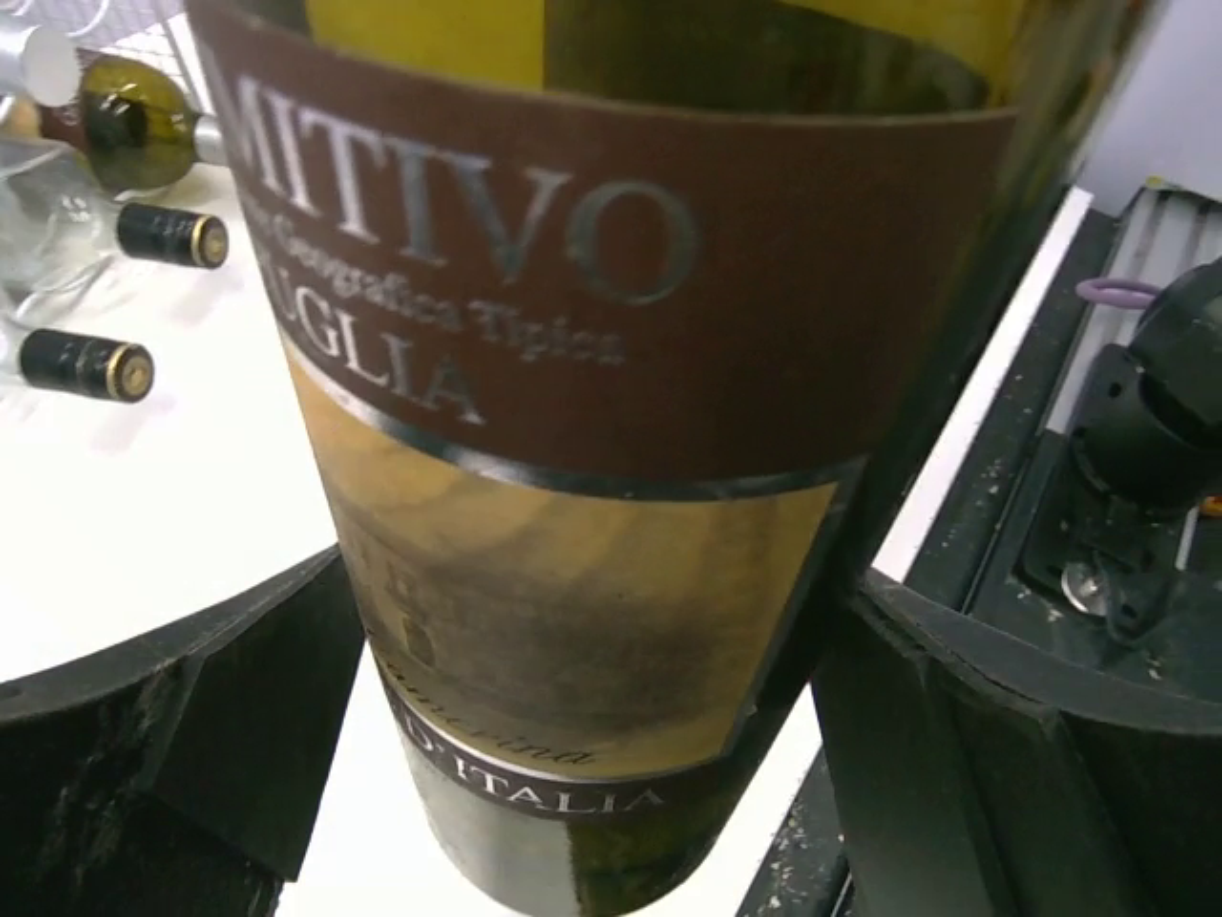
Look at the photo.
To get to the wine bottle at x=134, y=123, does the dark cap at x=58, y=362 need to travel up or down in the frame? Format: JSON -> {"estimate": "up"}
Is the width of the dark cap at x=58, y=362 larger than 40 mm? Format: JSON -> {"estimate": false}
